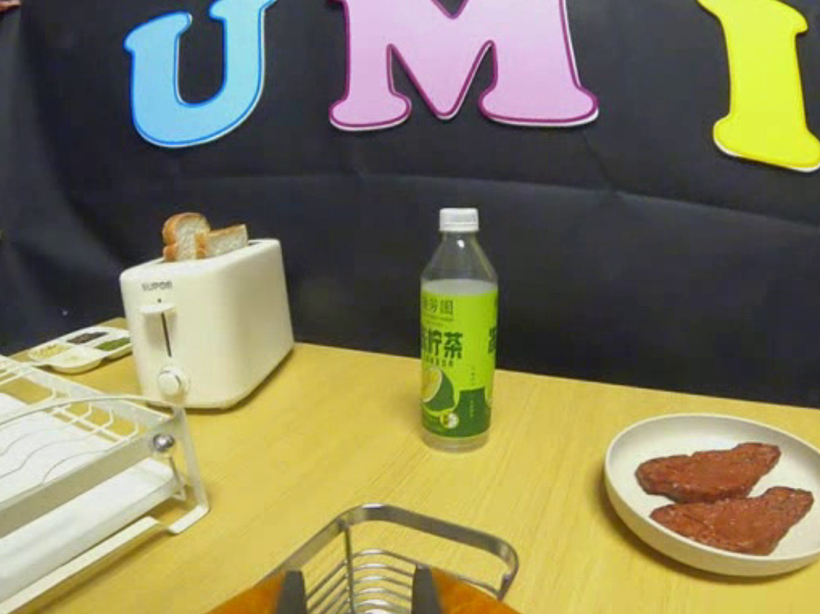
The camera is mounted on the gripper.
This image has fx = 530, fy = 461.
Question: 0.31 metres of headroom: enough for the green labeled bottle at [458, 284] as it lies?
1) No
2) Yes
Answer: 2

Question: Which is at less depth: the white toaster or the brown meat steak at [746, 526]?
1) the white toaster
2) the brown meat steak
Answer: 2

